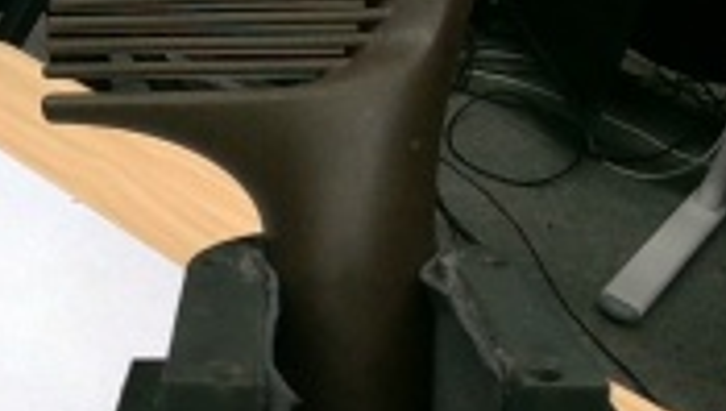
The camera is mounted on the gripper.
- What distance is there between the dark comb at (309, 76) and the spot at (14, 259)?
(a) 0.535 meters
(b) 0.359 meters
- b
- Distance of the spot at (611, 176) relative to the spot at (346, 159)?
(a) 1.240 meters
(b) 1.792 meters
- b
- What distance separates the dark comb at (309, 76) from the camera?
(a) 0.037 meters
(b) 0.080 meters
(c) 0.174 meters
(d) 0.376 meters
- b
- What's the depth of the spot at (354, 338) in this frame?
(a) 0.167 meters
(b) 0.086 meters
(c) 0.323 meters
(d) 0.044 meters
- b
